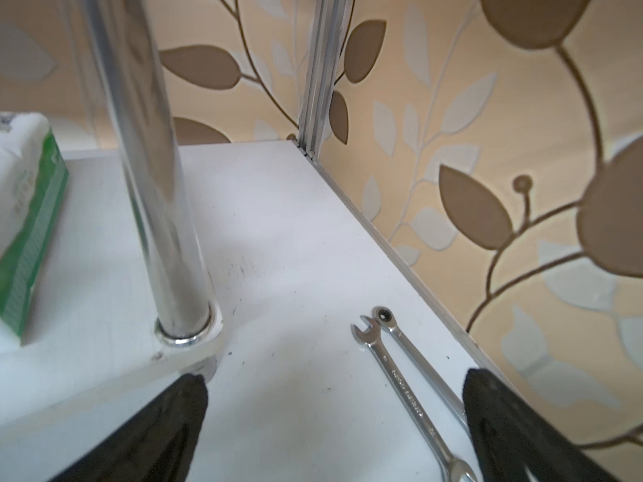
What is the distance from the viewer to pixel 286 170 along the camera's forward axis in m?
0.45

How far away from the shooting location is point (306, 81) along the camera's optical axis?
477mm

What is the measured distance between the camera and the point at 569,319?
22.9 cm

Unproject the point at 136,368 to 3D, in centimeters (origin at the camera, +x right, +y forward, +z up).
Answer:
(-9.5, 14.2, -6.1)

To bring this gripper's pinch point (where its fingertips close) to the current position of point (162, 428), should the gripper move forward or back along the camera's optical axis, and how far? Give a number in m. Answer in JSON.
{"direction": "back", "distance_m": 0.019}

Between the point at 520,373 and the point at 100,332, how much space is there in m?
0.35

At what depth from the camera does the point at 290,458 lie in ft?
0.61

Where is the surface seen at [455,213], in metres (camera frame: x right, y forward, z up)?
(0.152, 0.301, 0.029)

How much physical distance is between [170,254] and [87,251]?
0.12 meters

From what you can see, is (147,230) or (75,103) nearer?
(147,230)

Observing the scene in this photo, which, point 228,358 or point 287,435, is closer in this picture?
point 287,435

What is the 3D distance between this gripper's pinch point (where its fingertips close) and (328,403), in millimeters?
136

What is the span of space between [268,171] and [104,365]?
13.17 inches

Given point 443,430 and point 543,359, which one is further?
point 543,359

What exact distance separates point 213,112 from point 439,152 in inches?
13.48

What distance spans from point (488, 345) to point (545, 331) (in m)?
0.06

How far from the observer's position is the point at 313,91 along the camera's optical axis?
1.557 ft

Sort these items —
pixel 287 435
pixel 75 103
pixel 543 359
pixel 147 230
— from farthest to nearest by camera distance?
pixel 75 103, pixel 543 359, pixel 287 435, pixel 147 230

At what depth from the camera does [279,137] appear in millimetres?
520

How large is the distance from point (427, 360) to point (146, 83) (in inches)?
11.00

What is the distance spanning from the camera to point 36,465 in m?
0.16

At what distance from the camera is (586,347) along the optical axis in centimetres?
22.3

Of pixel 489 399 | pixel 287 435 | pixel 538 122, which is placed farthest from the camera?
pixel 538 122

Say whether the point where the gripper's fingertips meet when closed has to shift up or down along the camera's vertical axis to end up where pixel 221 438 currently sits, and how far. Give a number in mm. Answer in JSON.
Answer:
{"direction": "down", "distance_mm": 74}

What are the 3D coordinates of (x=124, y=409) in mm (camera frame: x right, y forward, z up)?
(-129, 183, -103)

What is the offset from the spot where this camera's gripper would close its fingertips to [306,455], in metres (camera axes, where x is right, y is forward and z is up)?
(-0.013, 0.092, -0.088)

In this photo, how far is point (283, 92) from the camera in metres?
0.47
